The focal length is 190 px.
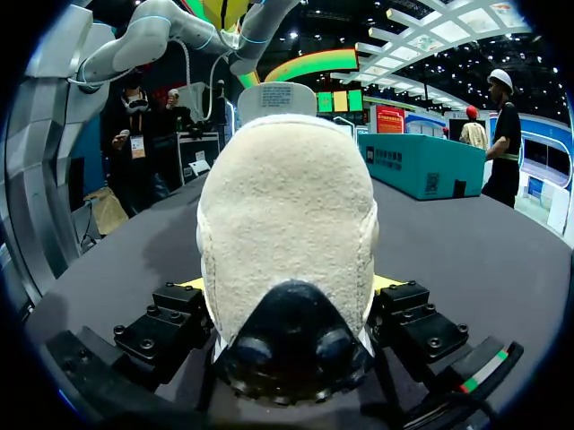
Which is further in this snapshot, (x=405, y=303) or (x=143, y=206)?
(x=143, y=206)

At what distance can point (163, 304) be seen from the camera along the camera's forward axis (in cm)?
6.2

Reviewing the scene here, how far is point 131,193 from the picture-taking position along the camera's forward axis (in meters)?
0.926

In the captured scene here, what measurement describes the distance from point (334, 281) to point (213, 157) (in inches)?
106.03

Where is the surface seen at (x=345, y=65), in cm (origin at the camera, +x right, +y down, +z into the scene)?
(178.5, -459.0, 479.7)

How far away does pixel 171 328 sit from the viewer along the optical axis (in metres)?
0.049

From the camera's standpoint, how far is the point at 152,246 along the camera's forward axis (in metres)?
0.207

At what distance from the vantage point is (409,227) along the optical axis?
0.236 meters

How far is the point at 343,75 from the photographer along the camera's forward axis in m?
5.931

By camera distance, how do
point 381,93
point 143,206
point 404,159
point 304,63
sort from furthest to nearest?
point 381,93 > point 304,63 > point 143,206 > point 404,159

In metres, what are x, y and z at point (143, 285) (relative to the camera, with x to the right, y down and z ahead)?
(-0.149, 0.080, 0.136)

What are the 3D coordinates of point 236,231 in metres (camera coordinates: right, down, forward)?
(-0.017, 0.008, 0.057)

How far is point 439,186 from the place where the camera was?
331 millimetres

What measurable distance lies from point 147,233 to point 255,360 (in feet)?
0.992

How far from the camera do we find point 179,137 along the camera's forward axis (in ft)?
5.480

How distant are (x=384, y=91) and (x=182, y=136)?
7484 mm

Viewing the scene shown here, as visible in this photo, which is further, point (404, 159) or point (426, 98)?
point (426, 98)

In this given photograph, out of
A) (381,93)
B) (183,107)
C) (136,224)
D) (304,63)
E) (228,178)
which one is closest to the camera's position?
(228,178)

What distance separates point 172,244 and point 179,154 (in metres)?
1.896

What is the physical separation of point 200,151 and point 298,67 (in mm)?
5425

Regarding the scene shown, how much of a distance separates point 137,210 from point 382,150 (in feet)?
4.650

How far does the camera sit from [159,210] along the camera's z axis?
347mm
